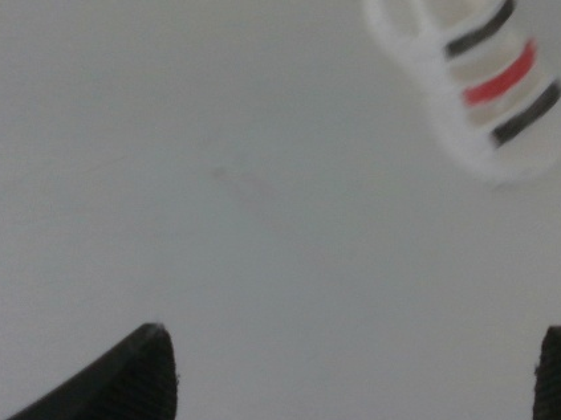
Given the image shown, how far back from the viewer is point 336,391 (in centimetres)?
29.4

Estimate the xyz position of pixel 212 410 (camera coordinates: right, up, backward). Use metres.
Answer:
(-0.032, -0.097, -0.295)

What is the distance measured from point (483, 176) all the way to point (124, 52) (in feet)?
0.646

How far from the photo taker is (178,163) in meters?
0.311

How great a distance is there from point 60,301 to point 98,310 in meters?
0.019

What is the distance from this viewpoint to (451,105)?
29.1 centimetres

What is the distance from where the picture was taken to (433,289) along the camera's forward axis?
298 mm

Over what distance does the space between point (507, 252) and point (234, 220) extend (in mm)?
140

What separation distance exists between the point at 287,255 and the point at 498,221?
0.109m

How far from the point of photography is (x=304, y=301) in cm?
30.0

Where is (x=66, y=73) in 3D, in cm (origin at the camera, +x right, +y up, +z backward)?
(-10.9, 7.0, -31.8)

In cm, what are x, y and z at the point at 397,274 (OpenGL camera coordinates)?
(5.9, -3.3, -30.0)

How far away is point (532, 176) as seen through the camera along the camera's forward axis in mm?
302

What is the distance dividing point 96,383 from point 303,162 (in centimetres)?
22.7

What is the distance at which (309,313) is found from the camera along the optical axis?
0.299 meters

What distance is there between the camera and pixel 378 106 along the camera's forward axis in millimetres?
311

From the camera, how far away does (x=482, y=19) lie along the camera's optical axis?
0.901 ft

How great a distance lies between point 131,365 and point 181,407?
0.213 metres
